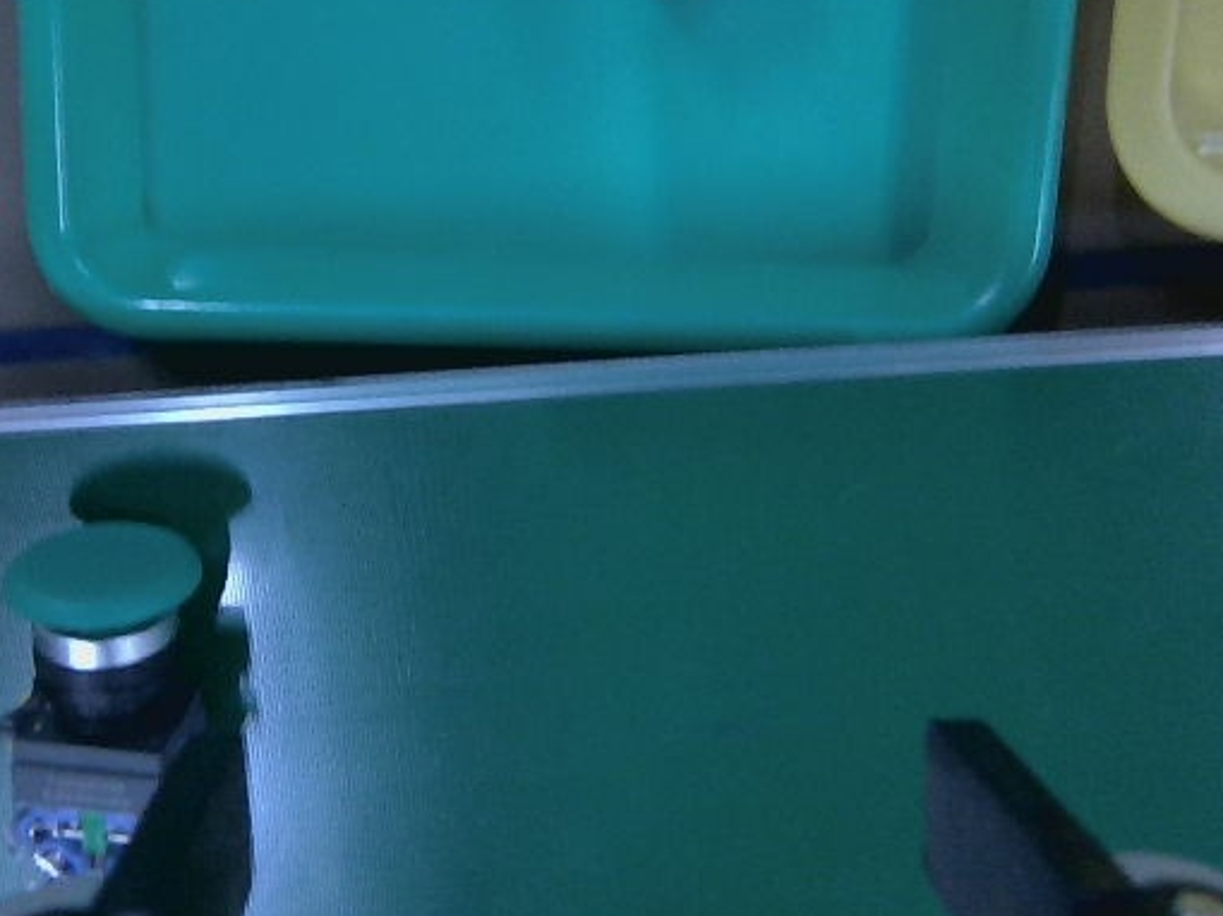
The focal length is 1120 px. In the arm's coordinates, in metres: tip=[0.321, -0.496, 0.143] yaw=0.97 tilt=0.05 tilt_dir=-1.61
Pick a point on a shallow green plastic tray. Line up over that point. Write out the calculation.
Shallow green plastic tray: pixel (365, 85)
Where the gripper would land: (569, 570)
Gap right in the image: about -0.050 m
Gap up in the image: about 0.108 m
Image right, in the arm's axes = (cos(yaw), sin(yaw)) = (cos(0.97), sin(0.97)) = (0.565, 0.825)
Image up, in the arm's axes = (-sin(yaw), cos(yaw)) = (-0.825, 0.565)
Move = gap right * image right + gap up * image up = -0.050 * (0.565, 0.825) + 0.108 * (-0.825, 0.565) = (-0.117, 0.020) m
Goal = tip + move = (0.321, -0.496) + (-0.117, 0.020) = (0.204, -0.476) m
Length of the move = sqrt((-0.117)^2 + 0.020^2) = 0.119 m
Lined up already (within 0.02 m)? 0.119 >= 0.02, so no
